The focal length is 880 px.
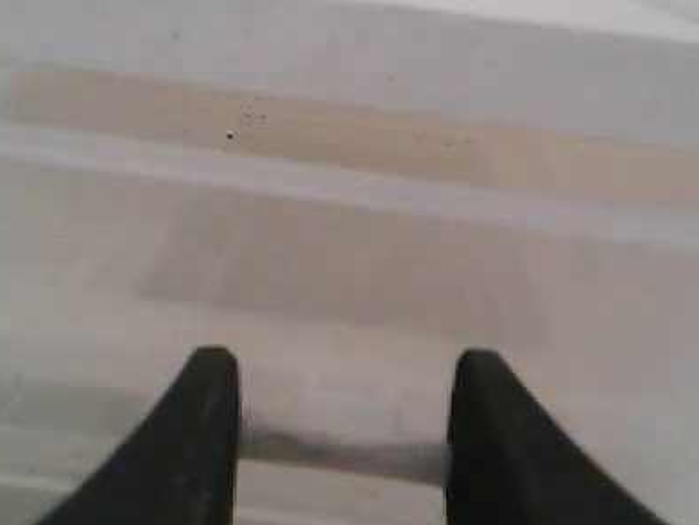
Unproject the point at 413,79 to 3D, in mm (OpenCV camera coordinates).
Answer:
(10, -30, 143)

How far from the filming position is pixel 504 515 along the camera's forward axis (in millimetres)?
84

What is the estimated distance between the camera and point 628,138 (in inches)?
5.71

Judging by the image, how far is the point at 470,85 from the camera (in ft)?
0.469

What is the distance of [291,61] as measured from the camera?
0.143 m

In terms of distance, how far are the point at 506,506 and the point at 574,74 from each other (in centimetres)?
8.1

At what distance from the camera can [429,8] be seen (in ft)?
0.458

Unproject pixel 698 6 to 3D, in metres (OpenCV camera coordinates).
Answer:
(0.147, -0.108, 0.366)

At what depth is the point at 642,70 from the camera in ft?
0.462

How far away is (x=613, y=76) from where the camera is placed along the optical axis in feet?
0.464

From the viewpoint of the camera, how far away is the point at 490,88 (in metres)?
0.143

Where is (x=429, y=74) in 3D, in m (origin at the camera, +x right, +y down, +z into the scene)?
(0.013, -0.031, 0.143)

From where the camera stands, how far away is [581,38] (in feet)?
0.457
